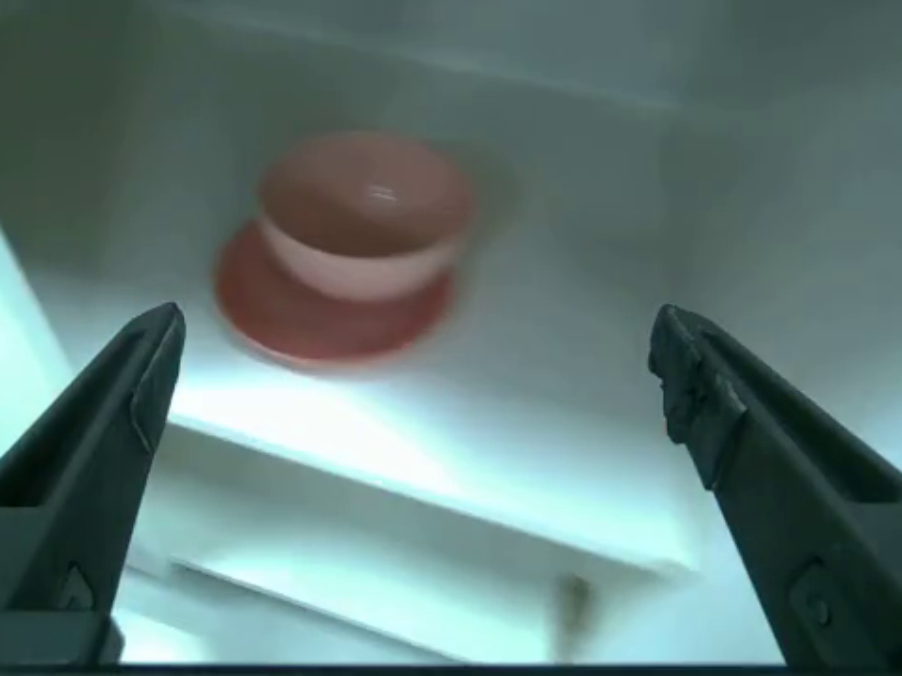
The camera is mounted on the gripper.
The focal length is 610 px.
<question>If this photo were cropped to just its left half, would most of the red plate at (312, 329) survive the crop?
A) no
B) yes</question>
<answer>B) yes</answer>
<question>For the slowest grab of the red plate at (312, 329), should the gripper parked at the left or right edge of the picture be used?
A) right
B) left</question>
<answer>A) right</answer>
